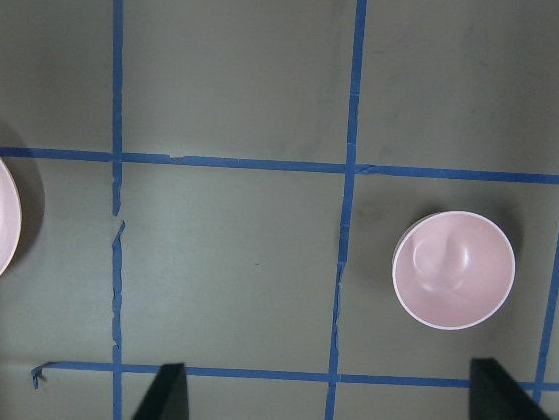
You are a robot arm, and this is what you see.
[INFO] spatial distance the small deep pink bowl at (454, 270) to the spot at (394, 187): 11.0 centimeters
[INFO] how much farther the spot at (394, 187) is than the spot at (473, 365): 34.2 centimeters
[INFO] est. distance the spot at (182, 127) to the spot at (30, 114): 15.4 centimeters
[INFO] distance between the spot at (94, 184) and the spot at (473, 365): 43.3 centimeters
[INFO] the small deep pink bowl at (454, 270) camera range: 49.1 centimeters
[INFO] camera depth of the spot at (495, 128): 47.2 centimeters
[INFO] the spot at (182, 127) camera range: 47.6 centimeters
